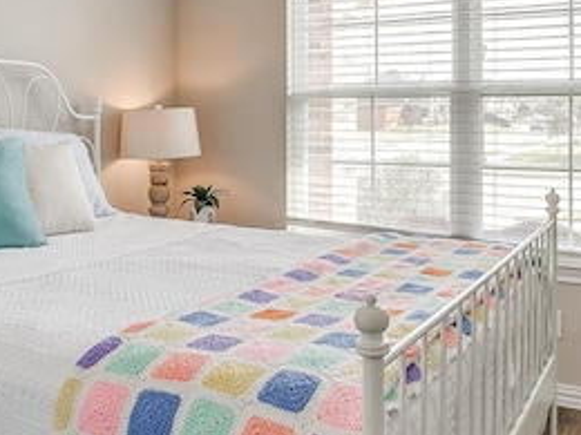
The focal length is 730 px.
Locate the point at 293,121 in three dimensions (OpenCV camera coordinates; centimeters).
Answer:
(2, -48, 358)

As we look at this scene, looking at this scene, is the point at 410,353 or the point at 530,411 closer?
the point at 410,353

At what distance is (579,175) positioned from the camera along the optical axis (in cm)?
292

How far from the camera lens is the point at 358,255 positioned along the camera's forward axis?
2.23 metres

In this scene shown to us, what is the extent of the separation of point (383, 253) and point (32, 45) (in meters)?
1.78

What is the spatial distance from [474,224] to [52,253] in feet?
5.89

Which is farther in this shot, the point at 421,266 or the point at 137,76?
the point at 137,76

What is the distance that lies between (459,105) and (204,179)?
1.41 meters

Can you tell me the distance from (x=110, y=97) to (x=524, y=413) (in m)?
2.34

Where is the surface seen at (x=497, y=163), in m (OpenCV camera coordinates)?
(0.88, -0.24, 3.09)

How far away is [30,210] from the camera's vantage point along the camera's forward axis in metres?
2.33

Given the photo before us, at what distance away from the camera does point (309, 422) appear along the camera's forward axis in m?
1.13

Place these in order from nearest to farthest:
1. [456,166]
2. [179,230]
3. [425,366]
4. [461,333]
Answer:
[425,366] → [461,333] → [179,230] → [456,166]

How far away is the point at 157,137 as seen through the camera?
3330 mm

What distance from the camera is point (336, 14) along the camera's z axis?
11.2ft

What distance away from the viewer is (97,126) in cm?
327

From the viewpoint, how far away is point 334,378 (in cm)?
122

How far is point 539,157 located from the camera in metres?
2.99

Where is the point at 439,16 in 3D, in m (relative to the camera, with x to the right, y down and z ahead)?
(0.66, -0.89, 3.13)

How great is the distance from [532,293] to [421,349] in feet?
3.37

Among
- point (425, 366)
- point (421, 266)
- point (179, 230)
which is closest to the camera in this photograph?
point (425, 366)

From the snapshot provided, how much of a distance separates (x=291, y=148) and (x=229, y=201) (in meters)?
0.46

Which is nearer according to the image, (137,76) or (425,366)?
(425,366)
